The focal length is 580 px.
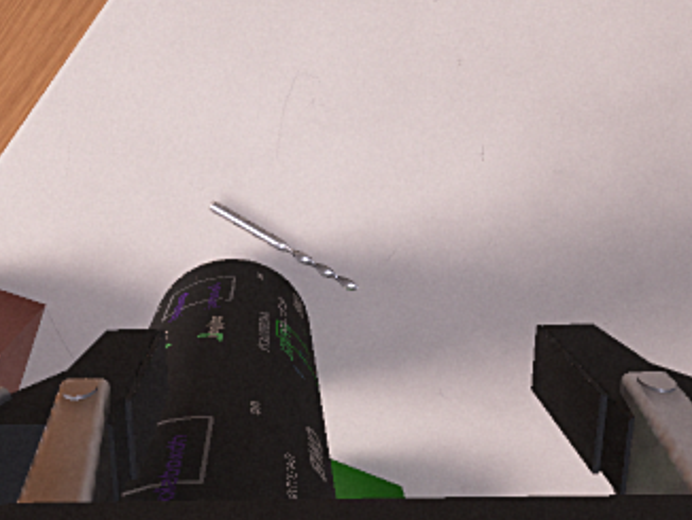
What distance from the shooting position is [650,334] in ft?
0.748

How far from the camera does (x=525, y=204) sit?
206 mm

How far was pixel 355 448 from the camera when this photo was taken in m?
0.229

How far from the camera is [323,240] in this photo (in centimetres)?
20.1

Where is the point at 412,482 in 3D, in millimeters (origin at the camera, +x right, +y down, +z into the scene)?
(24, 83, 237)

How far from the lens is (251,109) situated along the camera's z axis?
0.600 feet

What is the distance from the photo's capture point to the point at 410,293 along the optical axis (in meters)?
0.211

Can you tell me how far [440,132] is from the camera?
19.4 cm

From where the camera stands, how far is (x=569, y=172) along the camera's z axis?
0.669ft

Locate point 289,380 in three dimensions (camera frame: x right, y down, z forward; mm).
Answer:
(-13, 27, 136)

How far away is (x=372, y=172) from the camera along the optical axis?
19.5cm

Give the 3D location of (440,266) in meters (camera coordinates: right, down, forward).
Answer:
(0.032, 0.001, 0.209)
